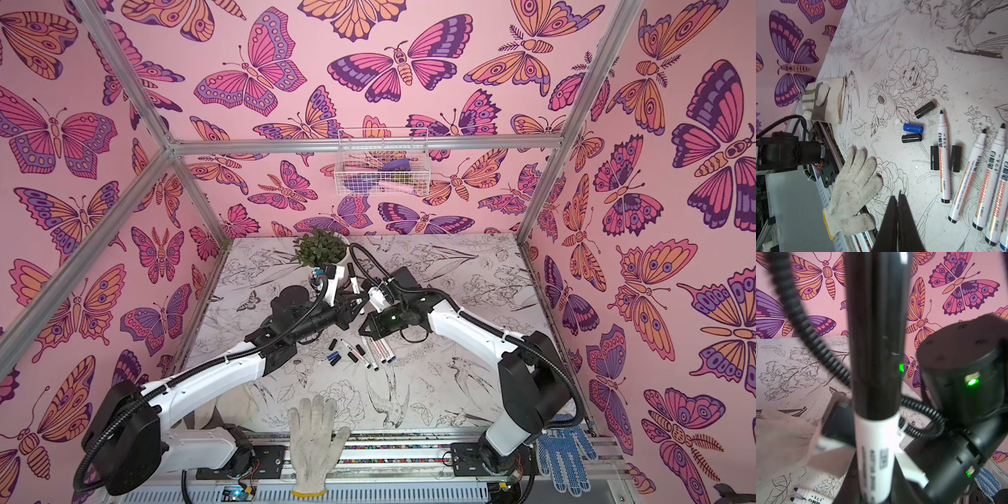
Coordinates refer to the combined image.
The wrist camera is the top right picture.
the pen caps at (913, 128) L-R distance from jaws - Right by 3 cm
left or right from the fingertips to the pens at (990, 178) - Right
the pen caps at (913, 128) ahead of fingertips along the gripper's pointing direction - 15 cm
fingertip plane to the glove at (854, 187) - 17 cm
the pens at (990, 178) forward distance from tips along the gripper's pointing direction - 7 cm
